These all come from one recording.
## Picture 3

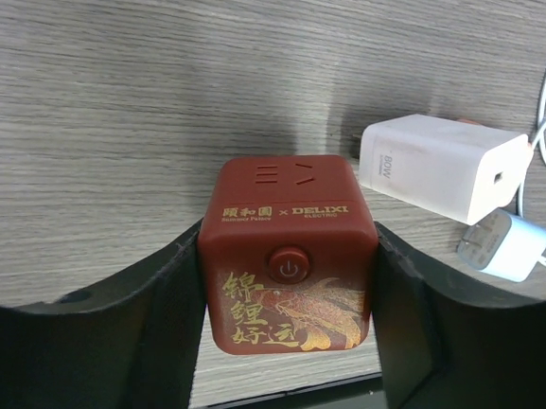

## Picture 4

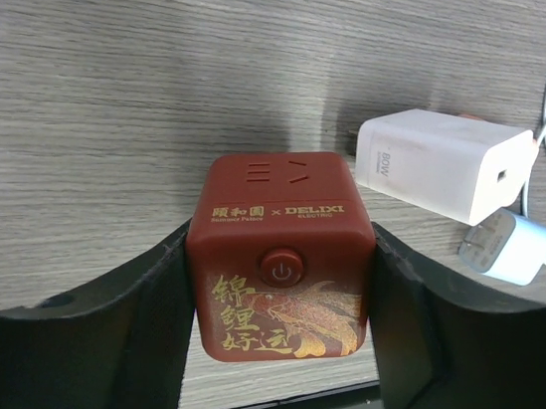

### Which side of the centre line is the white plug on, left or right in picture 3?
right

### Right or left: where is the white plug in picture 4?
right

